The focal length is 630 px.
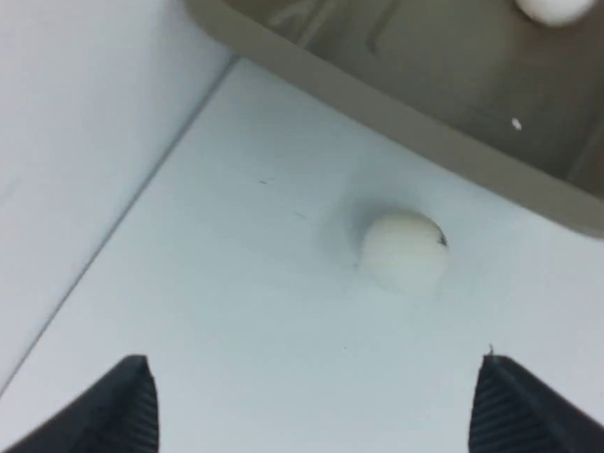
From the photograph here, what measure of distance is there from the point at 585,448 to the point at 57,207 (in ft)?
0.846

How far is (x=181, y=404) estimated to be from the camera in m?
0.316

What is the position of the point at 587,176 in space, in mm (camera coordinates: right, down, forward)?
(140, -24, 314)

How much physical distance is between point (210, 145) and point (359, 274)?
0.109 m

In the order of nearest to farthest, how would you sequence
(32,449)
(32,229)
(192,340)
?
(32,449) < (32,229) < (192,340)

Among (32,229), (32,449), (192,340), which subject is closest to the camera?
(32,449)

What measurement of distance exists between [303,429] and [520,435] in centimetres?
22.6

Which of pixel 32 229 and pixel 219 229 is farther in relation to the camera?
pixel 219 229

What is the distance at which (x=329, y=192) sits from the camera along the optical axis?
337 millimetres

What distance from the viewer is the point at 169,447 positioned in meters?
0.311

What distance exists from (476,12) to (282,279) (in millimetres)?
181

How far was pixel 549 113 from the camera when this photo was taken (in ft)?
1.093

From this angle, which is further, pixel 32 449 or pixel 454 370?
pixel 454 370

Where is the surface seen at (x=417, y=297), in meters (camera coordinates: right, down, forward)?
(0.058, 0.036, 0.318)

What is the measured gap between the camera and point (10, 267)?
0.280 m

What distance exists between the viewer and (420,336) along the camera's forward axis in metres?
0.313

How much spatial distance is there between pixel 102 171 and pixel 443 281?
0.579 ft

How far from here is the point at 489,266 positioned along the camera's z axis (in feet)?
1.046

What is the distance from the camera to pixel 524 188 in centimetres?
22.6

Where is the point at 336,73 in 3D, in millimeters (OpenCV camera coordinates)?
(13, -59, 247)

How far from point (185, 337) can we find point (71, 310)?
0.063m

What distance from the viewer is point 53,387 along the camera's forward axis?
324 mm

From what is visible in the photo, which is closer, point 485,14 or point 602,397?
point 602,397
